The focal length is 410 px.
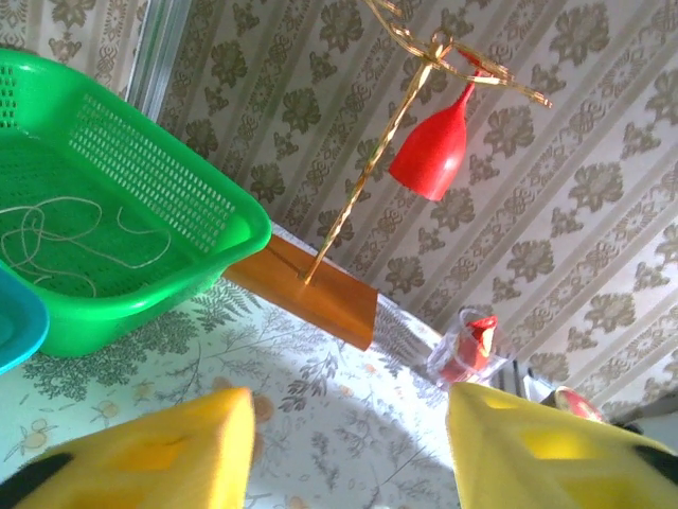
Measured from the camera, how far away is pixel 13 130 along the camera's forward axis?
0.490 m

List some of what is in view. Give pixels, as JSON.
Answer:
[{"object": "pale cable", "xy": [85, 248]}]

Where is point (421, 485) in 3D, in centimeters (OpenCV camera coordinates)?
(7.6, 22.3, 39.8)

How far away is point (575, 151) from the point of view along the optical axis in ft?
1.823

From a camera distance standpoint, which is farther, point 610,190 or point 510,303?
point 510,303

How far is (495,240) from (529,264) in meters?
0.064

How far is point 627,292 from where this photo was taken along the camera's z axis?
23.63 inches

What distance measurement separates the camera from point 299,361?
448mm

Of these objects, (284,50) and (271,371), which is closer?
(271,371)

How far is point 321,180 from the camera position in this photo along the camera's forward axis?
26.79 inches

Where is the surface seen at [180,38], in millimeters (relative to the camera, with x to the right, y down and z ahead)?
(-262, -350, 662)

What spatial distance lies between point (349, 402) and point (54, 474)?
0.400m

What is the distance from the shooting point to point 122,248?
440 millimetres

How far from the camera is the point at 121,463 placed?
67 mm

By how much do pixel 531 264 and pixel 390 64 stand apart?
363 mm

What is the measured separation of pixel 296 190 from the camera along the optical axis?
0.700 m

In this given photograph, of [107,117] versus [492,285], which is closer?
[107,117]

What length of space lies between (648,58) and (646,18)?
45 mm
